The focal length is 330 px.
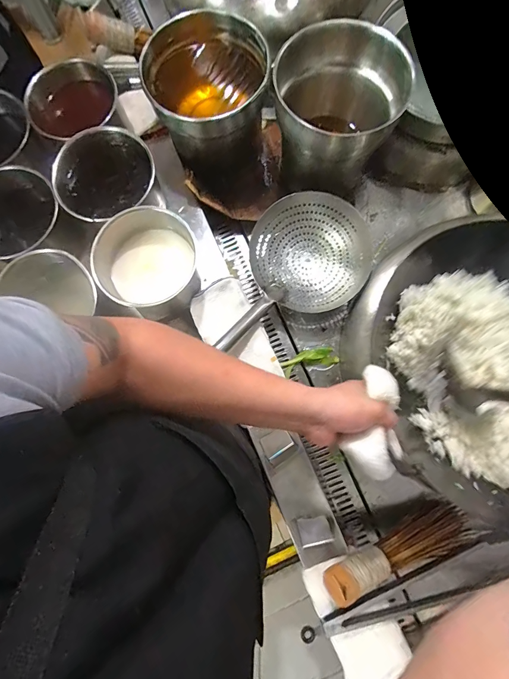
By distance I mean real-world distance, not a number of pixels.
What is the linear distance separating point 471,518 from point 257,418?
51.8cm

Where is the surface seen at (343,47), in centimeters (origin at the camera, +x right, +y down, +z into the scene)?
(15.2, -49.6, 56.4)

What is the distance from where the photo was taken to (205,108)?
68.2cm

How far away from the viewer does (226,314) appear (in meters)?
0.649

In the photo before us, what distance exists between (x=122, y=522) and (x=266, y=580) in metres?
1.221

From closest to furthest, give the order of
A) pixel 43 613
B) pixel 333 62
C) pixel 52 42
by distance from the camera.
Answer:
pixel 43 613 → pixel 333 62 → pixel 52 42

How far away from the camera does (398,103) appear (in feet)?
1.854

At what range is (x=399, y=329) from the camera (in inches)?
20.54

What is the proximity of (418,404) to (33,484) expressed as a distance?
0.528m

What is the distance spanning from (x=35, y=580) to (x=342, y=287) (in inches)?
25.13

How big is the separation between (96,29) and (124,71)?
10.6cm

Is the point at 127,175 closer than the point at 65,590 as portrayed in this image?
No

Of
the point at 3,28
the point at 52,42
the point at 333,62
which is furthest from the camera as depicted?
the point at 52,42

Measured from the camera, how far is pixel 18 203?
64.8 centimetres

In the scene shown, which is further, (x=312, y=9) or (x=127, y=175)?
(x=312, y=9)

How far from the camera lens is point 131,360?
1.030 ft

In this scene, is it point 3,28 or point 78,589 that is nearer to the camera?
point 78,589

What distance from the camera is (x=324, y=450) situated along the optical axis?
2.210 ft

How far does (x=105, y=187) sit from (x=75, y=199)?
6.1cm

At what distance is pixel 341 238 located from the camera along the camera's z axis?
688mm

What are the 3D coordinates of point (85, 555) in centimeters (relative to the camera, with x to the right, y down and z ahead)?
(-8.4, 10.8, 16.6)

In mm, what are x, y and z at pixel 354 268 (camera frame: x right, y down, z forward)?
(204, -144, 676)

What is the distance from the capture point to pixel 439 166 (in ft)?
2.278
